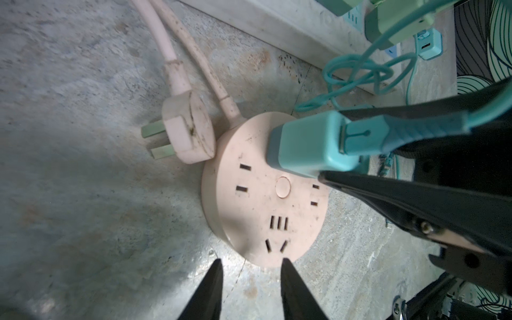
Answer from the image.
Would the metal prong at (150, 131) be in the half of this photo touching the neighbouring image if the neighbour went on the left? yes
Suppose the image were accidentally flipped horizontally. Would the teal plug at (303, 151) then show up to the right or left of the metal prong at (150, 131)? left
